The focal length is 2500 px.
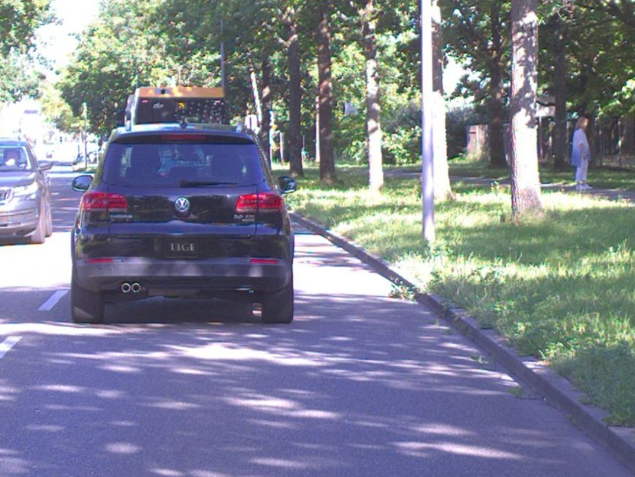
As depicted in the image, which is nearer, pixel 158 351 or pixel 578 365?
pixel 578 365

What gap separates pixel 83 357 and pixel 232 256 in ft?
7.51

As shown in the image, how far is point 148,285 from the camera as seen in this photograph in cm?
1952

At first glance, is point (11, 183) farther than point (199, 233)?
Yes

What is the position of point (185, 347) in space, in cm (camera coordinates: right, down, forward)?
(-97, 80, 1837)

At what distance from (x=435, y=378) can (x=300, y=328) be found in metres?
3.93

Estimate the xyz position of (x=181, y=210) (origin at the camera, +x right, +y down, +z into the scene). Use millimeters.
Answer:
(-1060, -216, 19516)

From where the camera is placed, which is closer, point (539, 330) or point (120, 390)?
point (120, 390)

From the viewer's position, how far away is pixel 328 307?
22.9 metres

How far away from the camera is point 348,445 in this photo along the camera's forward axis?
12.7 metres

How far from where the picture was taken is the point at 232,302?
796 inches

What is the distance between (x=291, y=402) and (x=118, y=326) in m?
5.63

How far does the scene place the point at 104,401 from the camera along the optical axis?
1476cm

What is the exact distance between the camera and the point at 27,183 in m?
37.9

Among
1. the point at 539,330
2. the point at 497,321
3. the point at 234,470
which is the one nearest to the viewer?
the point at 234,470

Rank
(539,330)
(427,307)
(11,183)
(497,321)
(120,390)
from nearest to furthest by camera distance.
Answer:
(120,390) → (539,330) → (497,321) → (427,307) → (11,183)

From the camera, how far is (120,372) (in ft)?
53.9

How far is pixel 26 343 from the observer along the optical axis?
18.8 meters

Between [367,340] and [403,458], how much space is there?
7.03m

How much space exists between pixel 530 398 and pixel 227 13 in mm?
64757

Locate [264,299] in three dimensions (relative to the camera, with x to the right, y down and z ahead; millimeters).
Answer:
(-420, 484, 20120)

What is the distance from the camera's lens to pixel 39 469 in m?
11.7

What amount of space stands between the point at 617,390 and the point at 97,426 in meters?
2.94
